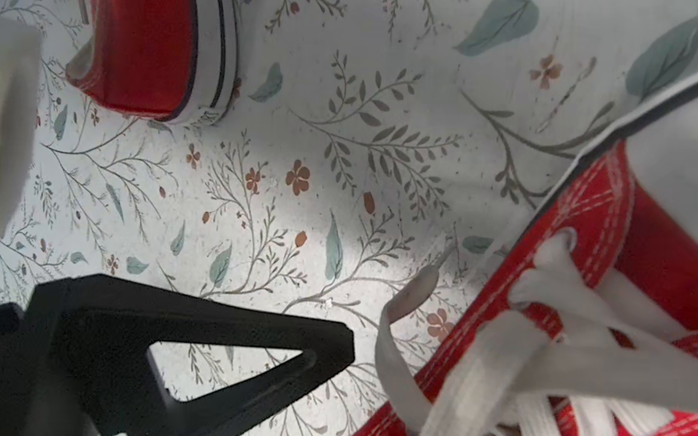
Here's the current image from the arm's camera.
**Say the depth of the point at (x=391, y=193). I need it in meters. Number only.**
0.225

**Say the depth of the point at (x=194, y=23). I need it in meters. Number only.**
0.274

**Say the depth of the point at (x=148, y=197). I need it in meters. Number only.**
0.366

